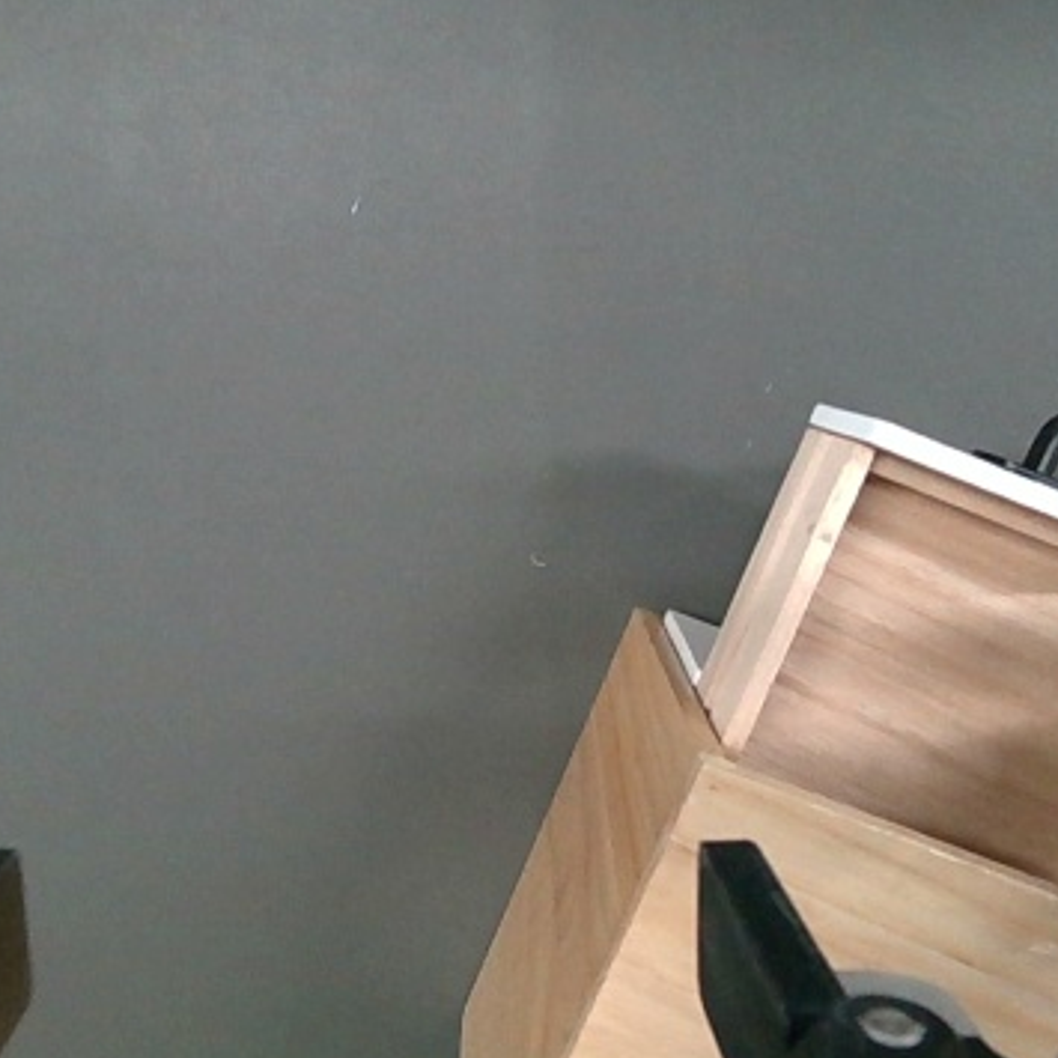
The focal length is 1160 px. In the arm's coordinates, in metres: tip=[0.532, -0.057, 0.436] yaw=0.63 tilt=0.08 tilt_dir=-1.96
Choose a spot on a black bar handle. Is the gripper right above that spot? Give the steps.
Black bar handle: at (1047, 448)
Where the gripper would land: (476, 492)
Gap right in the picture ≈ 0.223 m
Gap up in the picture ≈ 0.036 m
Picture right, in the arm's axes = (cos(yaw), sin(yaw)) = (cos(0.63), sin(0.63)) = (0.808, 0.589)
Picture up, in the arm's axes = (-sin(yaw), cos(yaw)) = (-0.589, 0.808)
Move = gap right × picture right + gap up × picture up = 0.223 × (0.808, 0.589) + 0.036 × (-0.589, 0.808) = (0.159, 0.160) m
Target = tip + move = (0.532, -0.057) + (0.159, 0.160) = (0.691, 0.103) m
Length of the move = √(0.159² + 0.160²) = 0.226 m
Lined up (within 0.02 m)? 0.226 ≥ 0.02, so no
